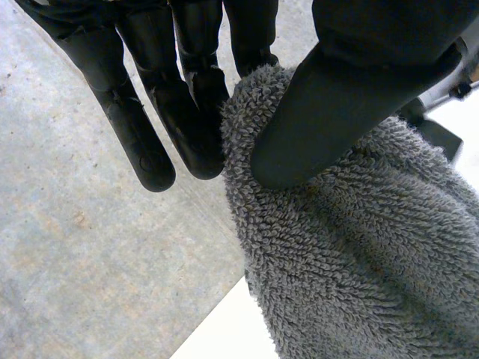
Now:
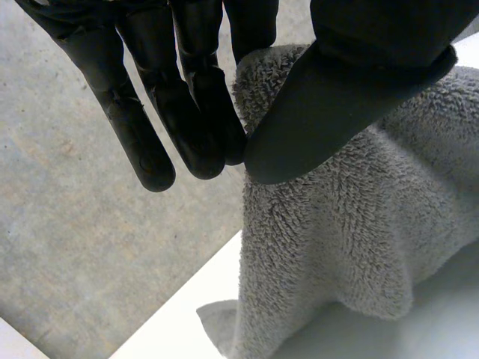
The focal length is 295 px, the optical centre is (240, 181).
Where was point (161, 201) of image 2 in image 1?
[163, 263]
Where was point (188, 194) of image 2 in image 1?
[188, 254]
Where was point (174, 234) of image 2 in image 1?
[175, 292]
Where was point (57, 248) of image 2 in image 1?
[68, 312]
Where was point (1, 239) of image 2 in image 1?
[17, 307]
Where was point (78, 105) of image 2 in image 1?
[90, 181]
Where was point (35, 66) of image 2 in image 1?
[54, 150]
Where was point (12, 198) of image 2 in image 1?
[29, 268]
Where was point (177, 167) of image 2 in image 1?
[177, 230]
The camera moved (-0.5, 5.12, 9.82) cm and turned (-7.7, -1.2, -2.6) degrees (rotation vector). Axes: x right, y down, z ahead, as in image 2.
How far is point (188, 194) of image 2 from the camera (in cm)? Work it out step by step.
Same point in image 1: (188, 254)
Lens distortion: small
With the camera's turn undone = (188, 254) rotated by (7.7, 1.2, 2.6) degrees = (193, 211)
Parallax in y = 211 - 194 = 17 px
Pixels from centre = 211 - 181 = 30 px
Depth = (focal length · move down - pixels from centre · move ahead) / parallax = (295 · 5.12 - 30 · 9.82) / 17 = (1510.4 - 294.6) / 17 = 1215.8 / 17 = 71.5 cm
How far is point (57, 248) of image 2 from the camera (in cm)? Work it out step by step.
Same point in image 1: (68, 312)
Lens distortion: small
With the camera's turn undone = (68, 312) rotated by (7.7, 1.2, 2.6) degrees = (79, 259)
Parallax in x = 79 - 57 = 22 px
Pixels from centre = 79 - 240 = -161 px
Depth = (focal length · move right - pixels from centre · move ahead) / parallax = (295 · (-0.5) - (-161) · 9.82) / 22 = (-147.5 - (-1581.02)) / 22 = 1433.52 / 22 = 65.2 cm
